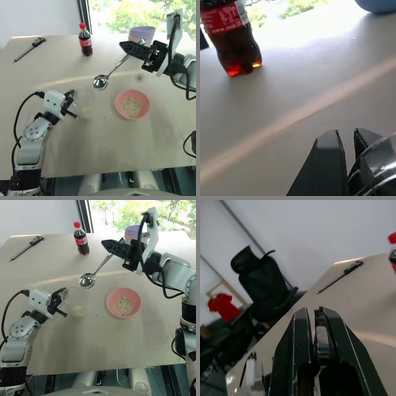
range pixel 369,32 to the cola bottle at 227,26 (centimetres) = 19.9
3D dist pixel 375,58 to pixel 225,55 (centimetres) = 19.1
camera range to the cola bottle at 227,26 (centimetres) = 33.8
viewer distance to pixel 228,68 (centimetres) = 37.1
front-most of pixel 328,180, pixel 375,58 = pixel 328,180
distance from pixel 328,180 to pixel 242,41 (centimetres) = 31.0
